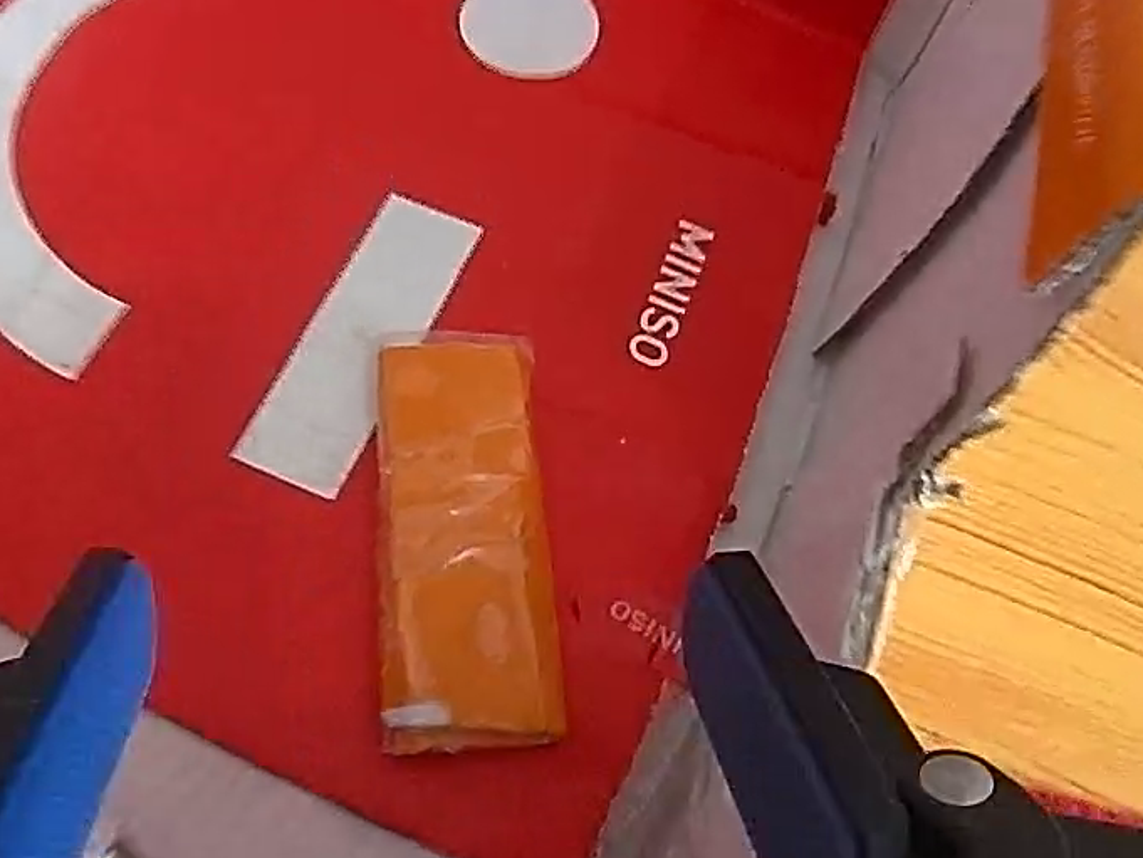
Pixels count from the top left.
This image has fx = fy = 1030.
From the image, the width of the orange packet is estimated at 31 mm.
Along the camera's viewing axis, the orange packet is 184 mm out.
